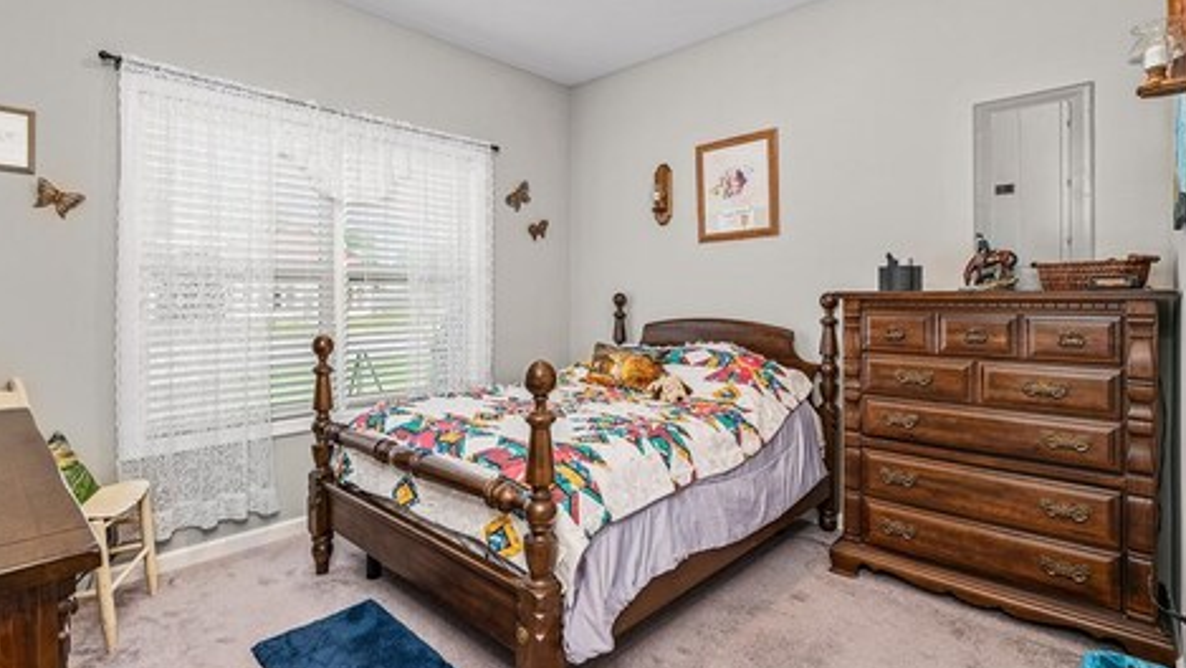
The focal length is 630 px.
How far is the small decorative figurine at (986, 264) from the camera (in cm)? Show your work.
Endpoints: (979, 232), (979, 289)
Physical span ~ 24.6 cm
Apparent span = 289 - 232 = 57 px
Depth = focal length * physical span / apparent span = 630 * 24.6 / 57 = 271.9 cm
